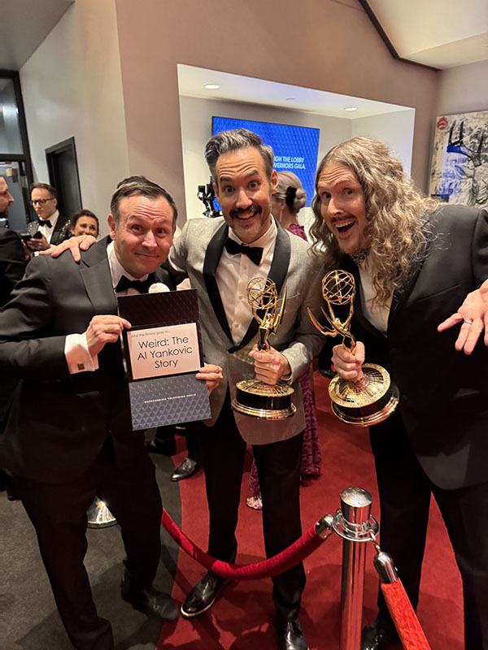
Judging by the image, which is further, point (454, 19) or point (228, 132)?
point (454, 19)

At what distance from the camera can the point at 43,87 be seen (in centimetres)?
575

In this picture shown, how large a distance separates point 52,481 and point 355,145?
1.60 metres

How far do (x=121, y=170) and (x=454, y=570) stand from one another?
13.2ft

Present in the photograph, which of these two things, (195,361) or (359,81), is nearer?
(195,361)

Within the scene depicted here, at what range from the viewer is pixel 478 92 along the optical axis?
6766mm

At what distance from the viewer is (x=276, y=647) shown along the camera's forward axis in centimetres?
198

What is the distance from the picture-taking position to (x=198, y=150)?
6.38 metres

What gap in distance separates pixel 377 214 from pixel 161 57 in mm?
3506

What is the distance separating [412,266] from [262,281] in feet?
1.75

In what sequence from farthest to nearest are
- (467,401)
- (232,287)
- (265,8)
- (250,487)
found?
(265,8) → (250,487) → (232,287) → (467,401)

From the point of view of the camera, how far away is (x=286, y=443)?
6.17 feet

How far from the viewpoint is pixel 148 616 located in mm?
2166

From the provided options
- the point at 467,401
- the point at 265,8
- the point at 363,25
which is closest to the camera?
the point at 467,401

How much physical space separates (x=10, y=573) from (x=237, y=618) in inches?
51.5

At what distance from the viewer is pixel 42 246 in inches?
152

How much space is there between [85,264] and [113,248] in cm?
15

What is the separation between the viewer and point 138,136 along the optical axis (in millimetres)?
4016

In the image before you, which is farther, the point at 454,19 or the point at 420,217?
the point at 454,19

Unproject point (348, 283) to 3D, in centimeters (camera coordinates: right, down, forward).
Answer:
(35, -14, 149)

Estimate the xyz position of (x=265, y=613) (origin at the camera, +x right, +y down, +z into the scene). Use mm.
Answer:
(105, 1411, 2162)

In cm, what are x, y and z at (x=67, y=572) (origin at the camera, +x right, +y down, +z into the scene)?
(-70, 98, 175)

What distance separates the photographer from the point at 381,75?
243 inches
